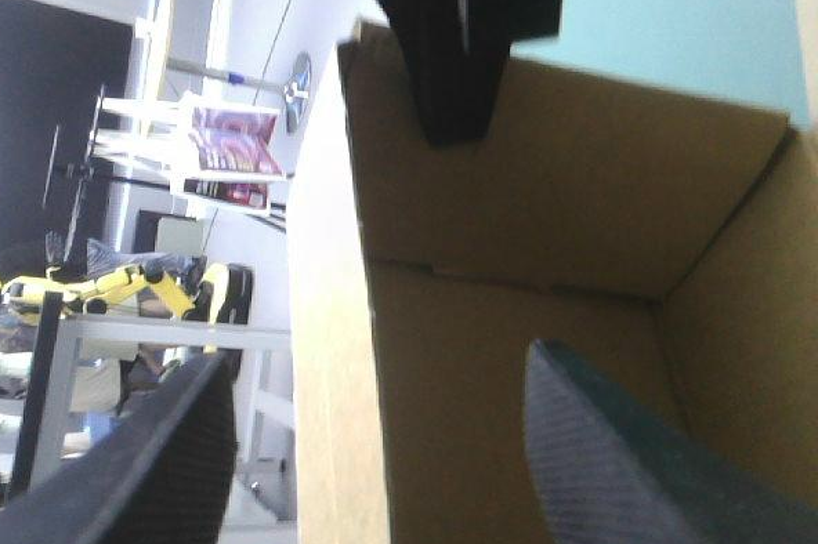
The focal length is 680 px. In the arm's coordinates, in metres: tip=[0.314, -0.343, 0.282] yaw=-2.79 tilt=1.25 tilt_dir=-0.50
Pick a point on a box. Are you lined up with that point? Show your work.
Box: at (681, 298)
Where the gripper would land, going straight down: right of the image
Error right in the image ~ -0.092 m
Error up in the image ~ 0.070 m
Image right, in the arm's axes = (cos(yaw), sin(yaw)) = (cos(-2.79), sin(-2.79)) = (-0.939, -0.344)
Image up, in the arm's axes = (-sin(yaw), cos(yaw)) = (0.344, -0.939)
Move = error right * image right + error up * image up = -0.092 * (-0.939, -0.344) + 0.070 * (0.344, -0.939) = (0.110, -0.034) m
Goal = tip + move = (0.314, -0.343) + (0.110, -0.034) = (0.424, -0.377) m
Length of the move = sqrt(0.110**2 + (-0.034)**2) = 0.115 m
Lined up (within 0.02 m)? 0.115 >= 0.02, so no
